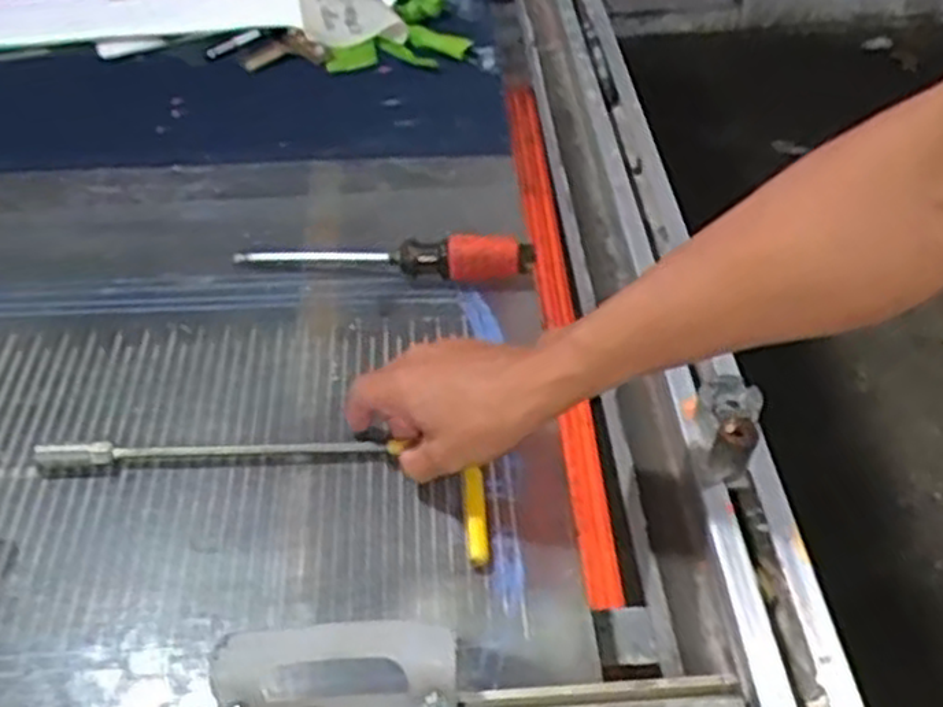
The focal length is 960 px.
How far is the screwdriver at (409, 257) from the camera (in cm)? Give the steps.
Edges: (233, 259), (535, 259)
True span across the view ≈ 23.5 cm
Apparent span = 535 − 233 = 302 px
Depth = focal length × true span / apparent span = 960 × 23.5 / 302 = 74.7 cm
